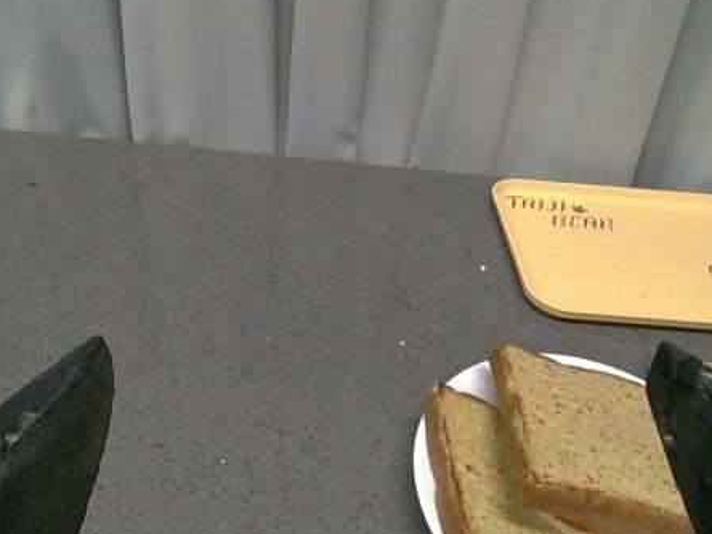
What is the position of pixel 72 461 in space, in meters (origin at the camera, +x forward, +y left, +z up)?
(0.083, 0.038, -0.026)

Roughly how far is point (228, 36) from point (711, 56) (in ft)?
1.636

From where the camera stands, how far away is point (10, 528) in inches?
2.76

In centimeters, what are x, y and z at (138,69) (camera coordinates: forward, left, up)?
(69.4, 24.3, 22.1)

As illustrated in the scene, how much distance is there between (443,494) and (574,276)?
12.19 inches

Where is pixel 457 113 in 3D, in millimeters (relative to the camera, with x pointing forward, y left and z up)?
(693, -109, 166)

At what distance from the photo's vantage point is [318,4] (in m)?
0.633

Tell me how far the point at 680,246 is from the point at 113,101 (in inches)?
25.22

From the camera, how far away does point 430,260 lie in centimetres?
59.9

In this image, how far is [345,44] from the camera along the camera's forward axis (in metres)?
0.657

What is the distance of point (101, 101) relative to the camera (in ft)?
2.396

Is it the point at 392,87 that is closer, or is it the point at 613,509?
the point at 613,509

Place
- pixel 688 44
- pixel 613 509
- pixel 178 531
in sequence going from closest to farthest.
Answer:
pixel 613 509, pixel 178 531, pixel 688 44

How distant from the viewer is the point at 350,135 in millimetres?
720

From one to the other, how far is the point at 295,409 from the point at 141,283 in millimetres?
189

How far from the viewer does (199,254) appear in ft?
1.873

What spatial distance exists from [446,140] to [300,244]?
0.737ft

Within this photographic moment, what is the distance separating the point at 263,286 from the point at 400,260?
0.431ft

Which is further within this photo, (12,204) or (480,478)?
(12,204)

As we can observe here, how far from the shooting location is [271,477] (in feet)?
1.270

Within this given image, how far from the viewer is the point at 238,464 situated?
392 millimetres

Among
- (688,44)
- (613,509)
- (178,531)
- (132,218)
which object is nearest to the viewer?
(613,509)
